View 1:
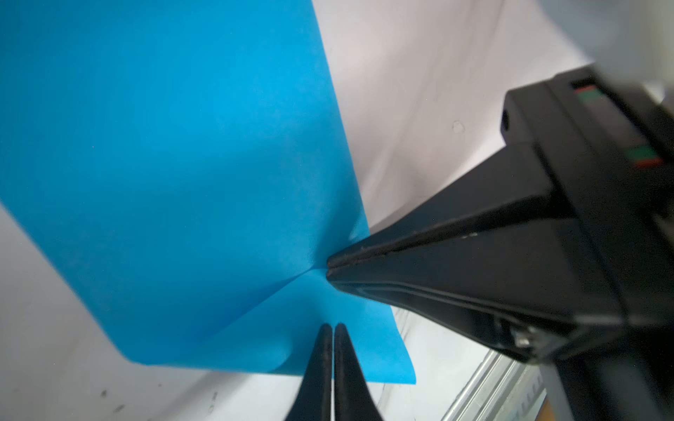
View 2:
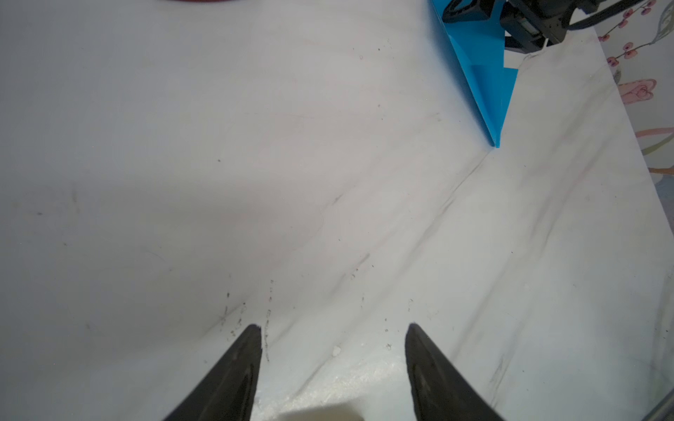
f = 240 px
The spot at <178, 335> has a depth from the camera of 143 mm.
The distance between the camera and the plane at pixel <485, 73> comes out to 282 mm.
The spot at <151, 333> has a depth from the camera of 138 mm.
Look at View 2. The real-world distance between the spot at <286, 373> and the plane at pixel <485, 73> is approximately 356 mm.
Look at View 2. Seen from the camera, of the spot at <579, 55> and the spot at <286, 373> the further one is the spot at <579, 55>.
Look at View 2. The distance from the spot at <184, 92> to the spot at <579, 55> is 677 mm.
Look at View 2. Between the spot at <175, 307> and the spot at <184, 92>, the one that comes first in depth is the spot at <175, 307>.
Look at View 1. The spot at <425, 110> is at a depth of 122 mm.
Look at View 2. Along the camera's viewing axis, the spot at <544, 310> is 264 mm out.
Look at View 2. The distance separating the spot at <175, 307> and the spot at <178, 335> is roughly 16 mm.
